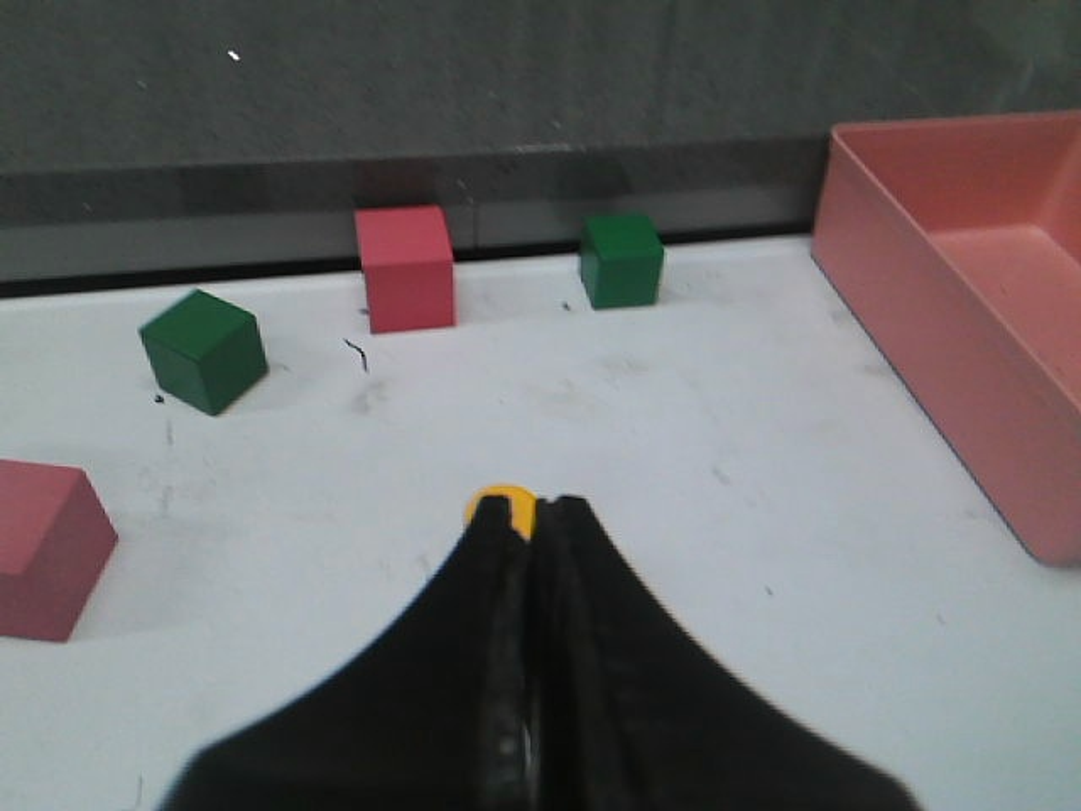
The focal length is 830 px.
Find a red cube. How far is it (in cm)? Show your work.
Pixel: (407, 261)
Edges: (400, 208), (412, 327)
Size in pixels = √((412 - 400)² + (327 - 208)²) = 120 px
Actual size ≈ 8.2 cm
Depth = focal length · actual size / size in pixels = 830 · 8.2 / 120 = 56.7 cm
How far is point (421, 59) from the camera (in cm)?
66.1
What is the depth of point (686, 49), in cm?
70.6
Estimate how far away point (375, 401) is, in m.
0.529
